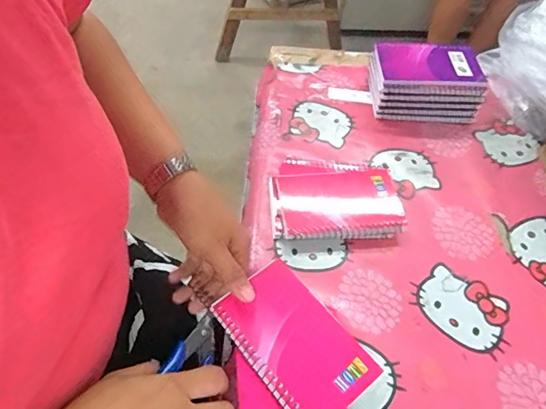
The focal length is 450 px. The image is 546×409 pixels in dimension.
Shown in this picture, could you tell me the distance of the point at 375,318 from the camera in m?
0.459

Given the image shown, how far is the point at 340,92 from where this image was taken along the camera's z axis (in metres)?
0.647

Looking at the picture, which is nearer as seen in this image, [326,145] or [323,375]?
[323,375]

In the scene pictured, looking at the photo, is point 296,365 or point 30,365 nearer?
point 30,365

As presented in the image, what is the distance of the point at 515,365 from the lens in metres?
0.441

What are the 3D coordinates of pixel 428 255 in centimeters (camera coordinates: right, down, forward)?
(16.6, 5.4, 50.2)

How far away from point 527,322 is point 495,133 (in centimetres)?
26.4

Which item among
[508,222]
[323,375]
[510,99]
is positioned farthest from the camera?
[510,99]

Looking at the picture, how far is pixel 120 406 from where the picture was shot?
0.300 metres

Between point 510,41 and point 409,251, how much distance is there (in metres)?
0.288

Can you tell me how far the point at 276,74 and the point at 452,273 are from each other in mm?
359

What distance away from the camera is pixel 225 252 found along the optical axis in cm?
40.3

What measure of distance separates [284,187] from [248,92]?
129.0cm

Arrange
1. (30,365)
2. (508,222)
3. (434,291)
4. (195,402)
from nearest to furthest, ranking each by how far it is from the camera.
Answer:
(30,365)
(195,402)
(434,291)
(508,222)

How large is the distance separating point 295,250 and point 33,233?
1.011 feet

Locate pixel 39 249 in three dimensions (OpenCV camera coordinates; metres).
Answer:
(-0.124, 0.024, 0.227)

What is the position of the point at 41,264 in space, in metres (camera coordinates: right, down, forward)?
(-0.123, 0.032, 0.229)

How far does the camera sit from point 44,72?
23.4cm

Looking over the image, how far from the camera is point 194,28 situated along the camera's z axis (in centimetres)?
190.3

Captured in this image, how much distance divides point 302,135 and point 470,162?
21.3 centimetres

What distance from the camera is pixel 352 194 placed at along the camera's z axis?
0.523 m

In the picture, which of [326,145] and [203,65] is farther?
[203,65]

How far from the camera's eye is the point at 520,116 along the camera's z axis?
2.029 ft
